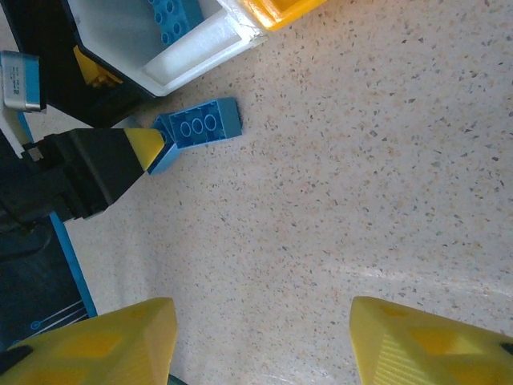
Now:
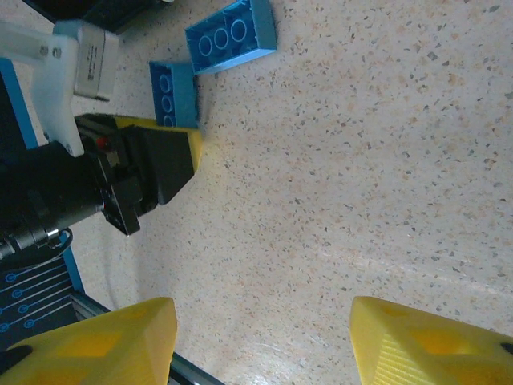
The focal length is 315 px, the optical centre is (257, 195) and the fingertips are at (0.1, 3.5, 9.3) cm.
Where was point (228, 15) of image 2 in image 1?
[201, 109]
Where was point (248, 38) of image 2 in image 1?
[217, 129]
